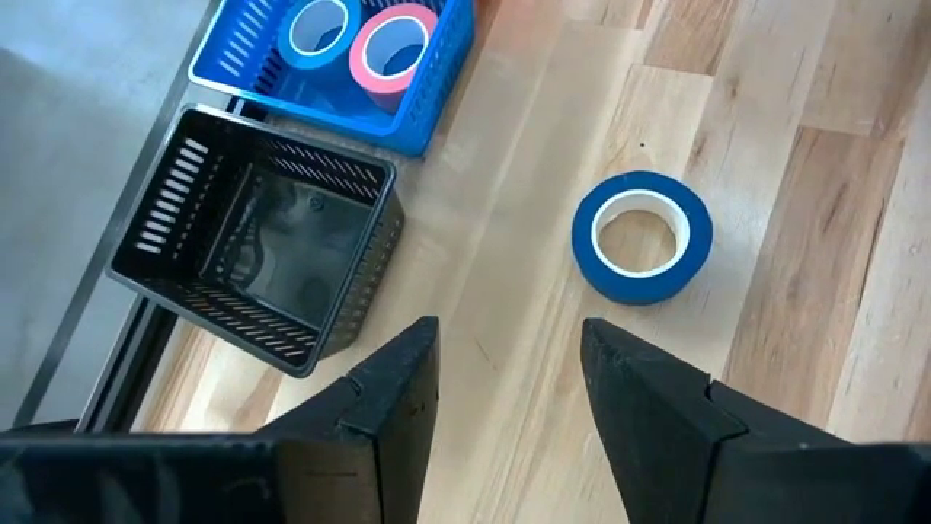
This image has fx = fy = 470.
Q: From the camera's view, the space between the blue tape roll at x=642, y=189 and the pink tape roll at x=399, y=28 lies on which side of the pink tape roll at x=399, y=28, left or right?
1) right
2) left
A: 1
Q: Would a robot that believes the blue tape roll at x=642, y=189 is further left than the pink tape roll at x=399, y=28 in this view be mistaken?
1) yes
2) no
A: 1
